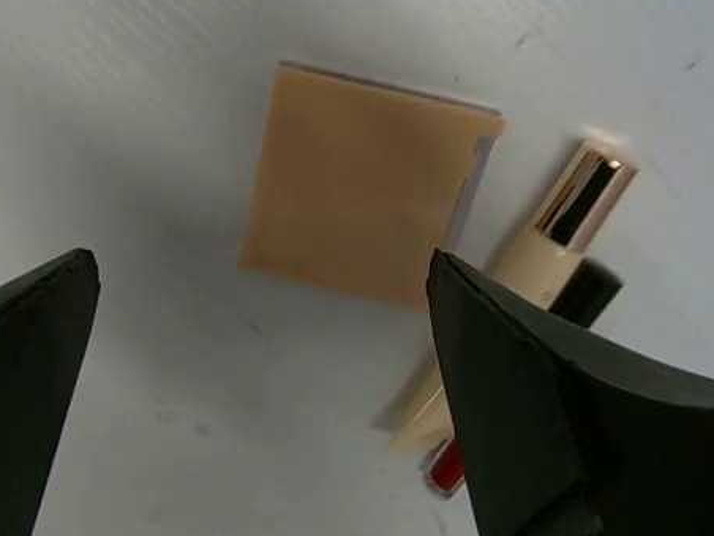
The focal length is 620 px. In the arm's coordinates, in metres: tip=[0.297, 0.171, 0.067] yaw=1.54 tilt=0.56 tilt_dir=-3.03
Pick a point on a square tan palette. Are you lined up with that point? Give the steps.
Square tan palette: at (367, 163)
Where the gripper would land: (283, 196)
Gap right in the image ~ 0.026 m
Gap up in the image ~ 0.013 m
Image right, in the arm's axes = (cos(yaw), sin(yaw)) = (cos(1.54), sin(1.54)) = (0.031, 1.000)
Image up, in the arm's axes = (-sin(yaw), cos(yaw)) = (-1.000, 0.031)
Move = gap right * image right + gap up * image up = 0.026 * (0.031, 1.000) + 0.013 * (-1.000, 0.031) = (-0.012, 0.026) m
Goal = tip + move = (0.297, 0.171) + (-0.012, 0.026) = (0.285, 0.197) m
Length of the move = sqrt((-0.012)**2 + 0.026**2) = 0.029 m
Lined up (within 0.02 m)? 0.029 >= 0.02, so no
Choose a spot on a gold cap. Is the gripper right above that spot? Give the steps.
Gold cap: at (594, 179)
Where the gripper would land: (283, 196)
Gap right in the image ~ 0.091 m
Gap up in the image ~ 0.012 m
Image right, in the arm's axes = (cos(yaw), sin(yaw)) = (cos(1.54), sin(1.54)) = (0.031, 1.000)
Image up, in the arm's axes = (-sin(yaw), cos(yaw)) = (-1.000, 0.031)
Move = gap right * image right + gap up * image up = 0.091 * (0.031, 1.000) + 0.012 * (-1.000, 0.031) = (-0.009, 0.091) m
Goal = tip + move = (0.297, 0.171) + (-0.009, 0.091) = (0.288, 0.262) m
Length of the move = sqrt((-0.009)**2 + 0.091**2) = 0.091 m
Lined up (within 0.02 m)? 0.091 >= 0.02, so no
